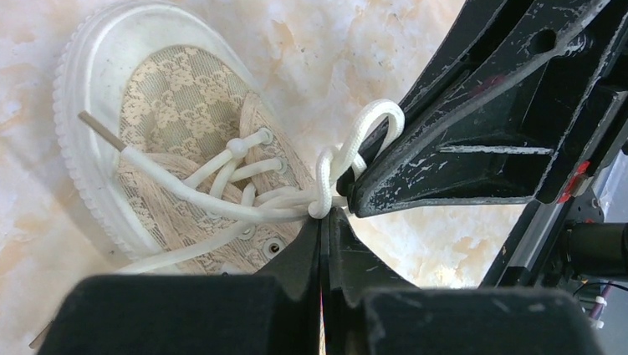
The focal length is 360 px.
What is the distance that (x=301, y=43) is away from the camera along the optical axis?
257 millimetres

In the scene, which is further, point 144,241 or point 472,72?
point 144,241

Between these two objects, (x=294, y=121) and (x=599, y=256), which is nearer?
(x=294, y=121)

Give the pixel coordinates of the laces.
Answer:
[325,178]

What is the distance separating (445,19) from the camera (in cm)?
34.7

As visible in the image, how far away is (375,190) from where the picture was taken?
122 mm

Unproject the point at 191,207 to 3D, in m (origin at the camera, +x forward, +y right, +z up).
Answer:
(0.160, -0.053, -0.013)

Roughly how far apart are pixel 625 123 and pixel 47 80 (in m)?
0.250

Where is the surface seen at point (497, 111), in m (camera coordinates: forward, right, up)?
(0.131, 0.068, 0.025)

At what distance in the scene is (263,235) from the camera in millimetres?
162

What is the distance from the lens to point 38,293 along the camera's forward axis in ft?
0.557

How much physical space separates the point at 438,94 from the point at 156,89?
0.118m

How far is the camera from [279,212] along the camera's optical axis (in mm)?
142

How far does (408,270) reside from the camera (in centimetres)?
29.1

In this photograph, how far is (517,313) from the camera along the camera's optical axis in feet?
0.103

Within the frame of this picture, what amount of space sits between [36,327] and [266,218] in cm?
12.2

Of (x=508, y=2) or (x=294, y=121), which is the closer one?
(x=508, y=2)

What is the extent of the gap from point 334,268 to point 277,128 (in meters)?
0.113
